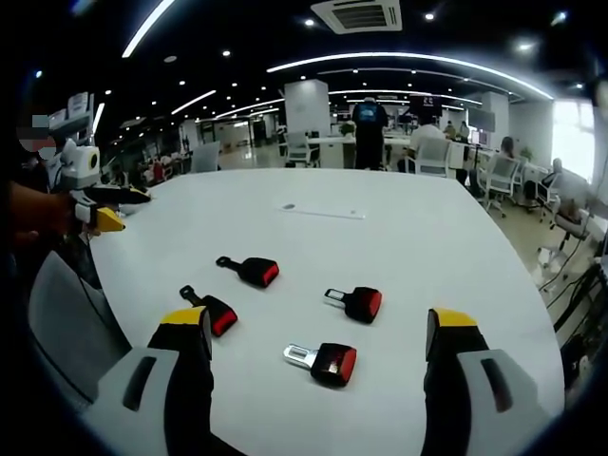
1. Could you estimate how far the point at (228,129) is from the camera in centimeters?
581.7
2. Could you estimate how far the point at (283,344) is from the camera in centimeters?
24.6
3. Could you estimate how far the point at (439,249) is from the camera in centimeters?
41.6
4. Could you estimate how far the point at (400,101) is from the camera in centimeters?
537.8
